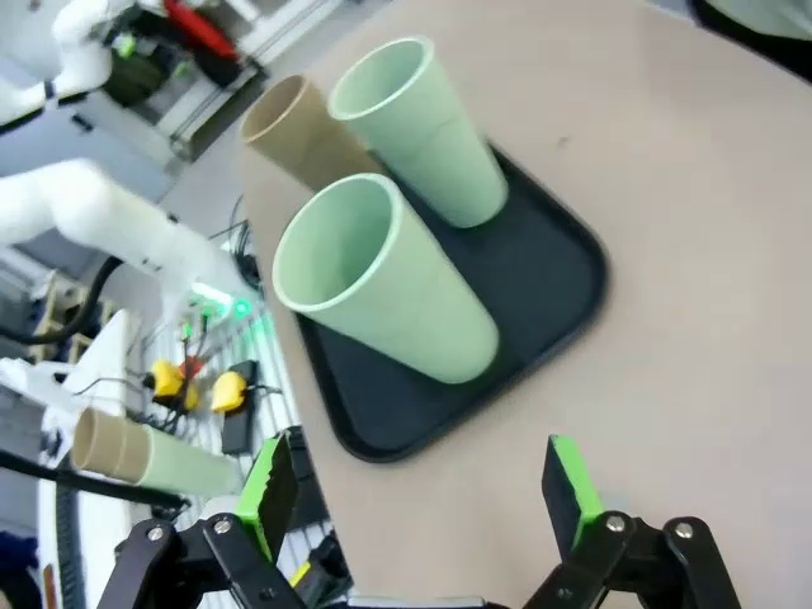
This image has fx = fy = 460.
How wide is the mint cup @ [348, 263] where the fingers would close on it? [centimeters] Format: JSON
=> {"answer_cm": 7.5}
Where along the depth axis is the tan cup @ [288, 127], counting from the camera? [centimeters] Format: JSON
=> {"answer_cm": 35.7}
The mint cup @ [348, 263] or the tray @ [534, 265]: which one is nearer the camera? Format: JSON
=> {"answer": "mint cup"}
